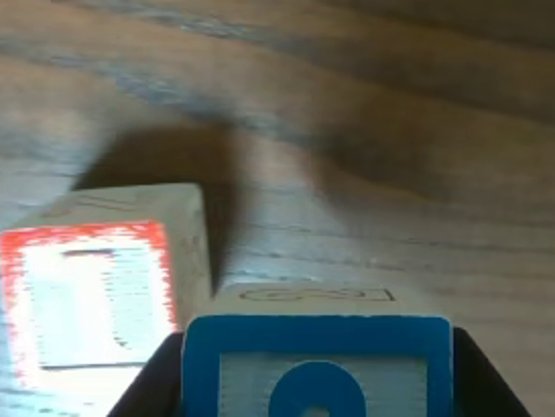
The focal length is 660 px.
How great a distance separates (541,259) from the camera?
0.139 m

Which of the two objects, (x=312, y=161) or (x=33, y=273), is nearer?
(x=33, y=273)

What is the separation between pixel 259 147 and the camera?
0.139 metres

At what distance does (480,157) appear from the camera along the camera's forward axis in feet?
0.443

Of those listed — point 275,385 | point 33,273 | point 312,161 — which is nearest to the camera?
point 275,385

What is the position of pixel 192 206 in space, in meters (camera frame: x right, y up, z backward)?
(-0.017, 0.001, -0.136)

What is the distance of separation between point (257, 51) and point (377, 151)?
3.2 centimetres

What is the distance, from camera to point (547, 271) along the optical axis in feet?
0.458

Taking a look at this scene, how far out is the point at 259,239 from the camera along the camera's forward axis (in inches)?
5.65

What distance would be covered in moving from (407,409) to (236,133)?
0.076m

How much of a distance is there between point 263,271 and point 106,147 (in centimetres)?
4.3

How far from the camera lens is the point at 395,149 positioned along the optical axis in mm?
136

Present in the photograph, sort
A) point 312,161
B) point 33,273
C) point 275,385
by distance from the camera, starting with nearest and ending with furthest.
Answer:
point 275,385
point 33,273
point 312,161

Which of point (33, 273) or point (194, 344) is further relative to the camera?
point (33, 273)

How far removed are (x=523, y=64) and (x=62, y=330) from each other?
10.1cm

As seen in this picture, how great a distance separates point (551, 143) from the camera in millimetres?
133

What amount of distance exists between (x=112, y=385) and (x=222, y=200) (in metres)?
0.043

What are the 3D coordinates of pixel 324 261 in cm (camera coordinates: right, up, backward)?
(1.0, -1.1, -14.3)

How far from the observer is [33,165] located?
144 mm

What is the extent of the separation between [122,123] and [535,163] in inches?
3.42

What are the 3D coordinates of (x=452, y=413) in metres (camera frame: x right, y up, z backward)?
(0.020, -0.023, -0.076)

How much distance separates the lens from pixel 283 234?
0.143 meters

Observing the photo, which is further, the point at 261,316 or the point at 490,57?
the point at 490,57
